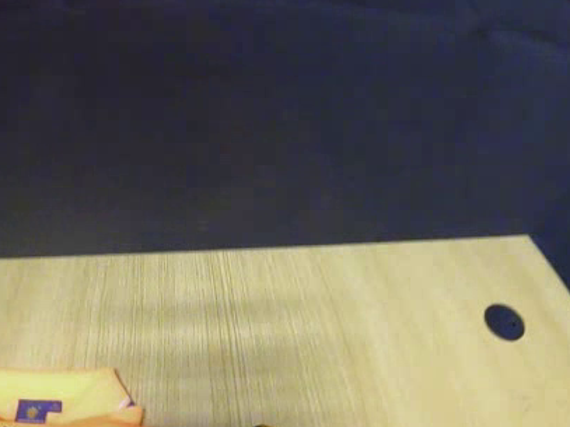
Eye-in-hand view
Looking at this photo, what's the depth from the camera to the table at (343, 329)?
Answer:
40.9 centimeters
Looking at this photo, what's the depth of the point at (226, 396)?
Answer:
33.7 centimeters
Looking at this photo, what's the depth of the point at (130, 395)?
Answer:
32.7 centimeters
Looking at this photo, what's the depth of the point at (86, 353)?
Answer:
35.5 centimeters
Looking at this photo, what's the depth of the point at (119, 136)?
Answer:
34.0 centimeters
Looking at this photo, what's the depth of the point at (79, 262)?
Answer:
45.1 centimeters
